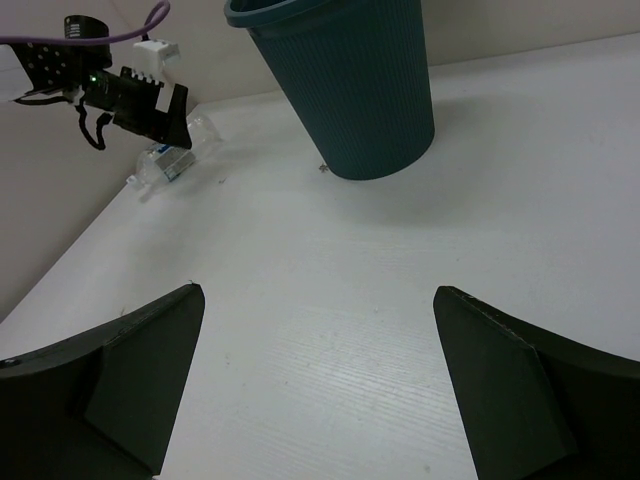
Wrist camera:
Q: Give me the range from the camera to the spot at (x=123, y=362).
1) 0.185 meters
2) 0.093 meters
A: 2)
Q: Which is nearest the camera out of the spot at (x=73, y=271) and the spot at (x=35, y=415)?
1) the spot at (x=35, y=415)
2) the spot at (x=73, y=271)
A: 1)
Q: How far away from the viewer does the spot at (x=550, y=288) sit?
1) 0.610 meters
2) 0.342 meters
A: 2)
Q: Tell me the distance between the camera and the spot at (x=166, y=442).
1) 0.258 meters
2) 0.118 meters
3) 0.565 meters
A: 2)
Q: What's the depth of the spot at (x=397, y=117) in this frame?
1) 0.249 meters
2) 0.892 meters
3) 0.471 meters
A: 3)
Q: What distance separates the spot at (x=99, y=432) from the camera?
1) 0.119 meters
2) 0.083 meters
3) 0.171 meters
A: 2)
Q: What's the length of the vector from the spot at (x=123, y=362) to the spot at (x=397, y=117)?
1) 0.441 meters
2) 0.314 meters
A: 1)
